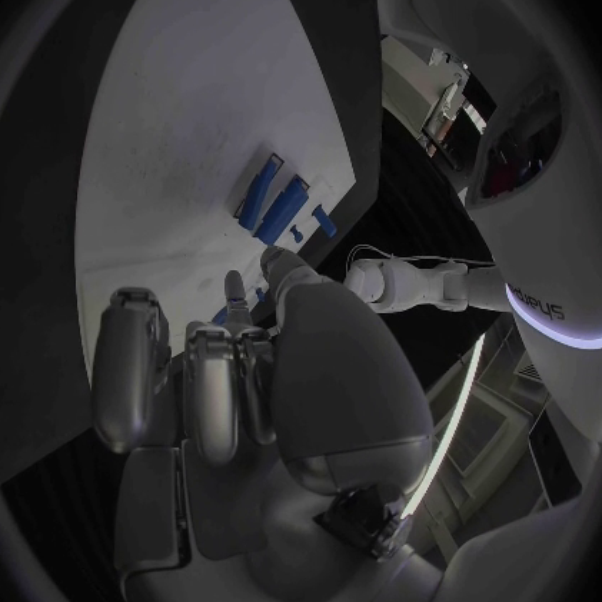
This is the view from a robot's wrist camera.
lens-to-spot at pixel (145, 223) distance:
94 mm
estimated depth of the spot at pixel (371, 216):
1394 mm
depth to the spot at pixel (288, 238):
304 mm
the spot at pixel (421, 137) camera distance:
1266 mm
